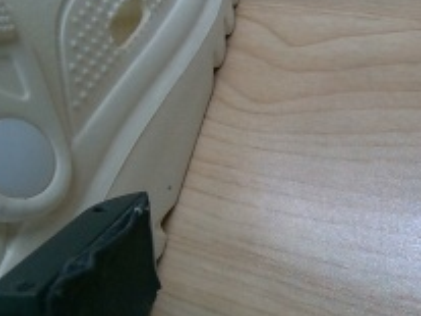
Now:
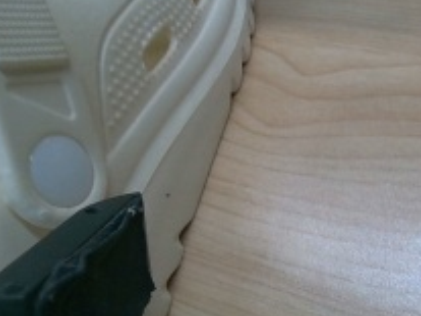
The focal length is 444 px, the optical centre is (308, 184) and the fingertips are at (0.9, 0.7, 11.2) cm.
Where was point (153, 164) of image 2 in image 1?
[126, 147]
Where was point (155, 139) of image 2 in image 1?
[128, 120]
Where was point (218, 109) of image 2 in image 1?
[200, 85]
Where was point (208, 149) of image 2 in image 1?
[190, 129]
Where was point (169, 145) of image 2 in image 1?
[145, 126]
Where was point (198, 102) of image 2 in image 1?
[176, 79]
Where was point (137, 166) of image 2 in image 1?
[108, 150]
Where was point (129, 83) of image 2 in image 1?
[95, 59]
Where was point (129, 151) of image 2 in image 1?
[97, 134]
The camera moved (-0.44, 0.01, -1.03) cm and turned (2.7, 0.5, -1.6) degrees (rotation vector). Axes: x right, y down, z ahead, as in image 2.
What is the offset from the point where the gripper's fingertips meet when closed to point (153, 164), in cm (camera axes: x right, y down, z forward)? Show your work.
In image 1: (126, 147)
Lens distortion: small
Without the rotation = (126, 147) rotated by (-2.7, -0.5, 1.6) degrees = (123, 163)
Parallax in x = 123 − 153 = -30 px
Pixels from centre = 123 − 308 = -185 px
Depth = (focal length × move right − pixels from centre × move ahead) / parallax = (444 × (-0.44) − (-185) × (-1.03)) / (-30) = (-195.36 − 190.55) / (-30) = -385.91 / (-30) = 12.9 cm
Right of the camera = (x − centre x) × depth / focal length = (153 − 308) × 12.9 / 444 = -4.5 cm
Down from the camera = (y − centre y) × depth / focal length = (164 − 184) × 12.9 / 444 = -0.6 cm
From the fingertips = (right, down, depth) − fingertips = (-4.5, -0.6, 12.9) − (0.9, 0.7, 11.2) = (-5.4, -1.3, 1.7) cm
Between the fingers? no
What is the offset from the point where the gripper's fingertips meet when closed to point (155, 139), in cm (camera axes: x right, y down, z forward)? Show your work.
In image 1: (128, 120)
Lens distortion: small
Without the rotation = (128, 120) rotated by (-2.7, -0.5, 1.6) degrees = (126, 136)
Parallax in x = 126 − 155 = -29 px
Pixels from centre = 126 − 308 = -182 px
Depth = (focal length × move right − pixels from centre × move ahead) / parallax = (444 × (-0.44) − (-182) × (-1.03)) / (-29) = (-195.36 − 187.46) / (-29) = -382.82 / (-29) = 13.2 cm
Right of the camera = (x − centre x) × depth / focal length = (155 − 308) × 13.2 / 444 = -4.5 cm
Down from the camera = (y − centre y) × depth / focal length = (139 − 184) × 13.2 / 444 = -1.3 cm
From the fingertips = (right, down, depth) − fingertips = (-4.5, -1.3, 13.2) − (0.9, 0.7, 11.2) = (-5.4, -2.0, 2.0) cm
Between the fingers? no
